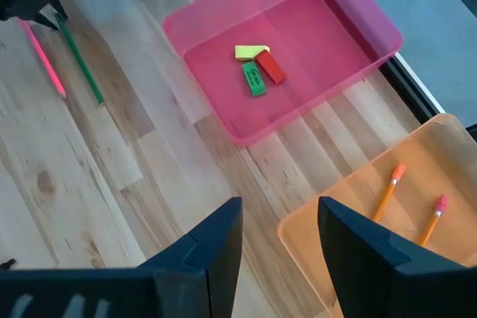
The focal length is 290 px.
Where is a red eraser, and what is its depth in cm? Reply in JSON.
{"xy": [266, 61], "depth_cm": 40.1}
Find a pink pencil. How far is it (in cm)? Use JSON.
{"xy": [41, 51], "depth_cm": 39.8}
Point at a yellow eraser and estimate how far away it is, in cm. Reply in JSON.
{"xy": [246, 51], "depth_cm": 40.7}
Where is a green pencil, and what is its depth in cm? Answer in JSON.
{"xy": [66, 32], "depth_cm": 40.8}
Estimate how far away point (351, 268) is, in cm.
7.8
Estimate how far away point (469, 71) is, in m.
1.450
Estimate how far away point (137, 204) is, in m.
0.360
